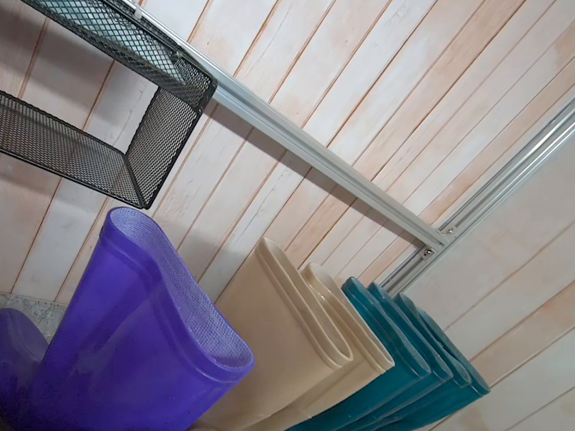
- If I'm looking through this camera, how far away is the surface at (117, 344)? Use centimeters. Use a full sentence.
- The distance between the lens and the surface at (117, 344) is 25.4 centimeters.
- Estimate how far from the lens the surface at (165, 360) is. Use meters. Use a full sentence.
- Seen from the camera, the surface at (165, 360) lies at a depth of 0.230 meters.
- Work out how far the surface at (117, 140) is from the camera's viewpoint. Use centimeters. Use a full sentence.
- The surface at (117, 140) is at a depth of 44.2 centimeters.
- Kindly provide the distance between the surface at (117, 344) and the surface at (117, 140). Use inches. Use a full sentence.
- The direct distance between the surface at (117, 344) and the surface at (117, 140) works out to 10.7 inches.
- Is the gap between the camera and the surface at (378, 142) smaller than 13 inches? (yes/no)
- no
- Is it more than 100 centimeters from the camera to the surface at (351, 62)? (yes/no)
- no
